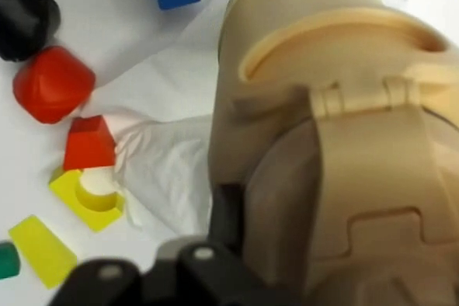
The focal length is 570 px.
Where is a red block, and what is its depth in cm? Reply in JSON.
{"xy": [55, 80], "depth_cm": 43.1}
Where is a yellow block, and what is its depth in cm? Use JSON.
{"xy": [52, 259], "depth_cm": 51.4}
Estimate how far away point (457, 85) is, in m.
0.144
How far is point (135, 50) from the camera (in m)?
0.471
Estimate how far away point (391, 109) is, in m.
0.124
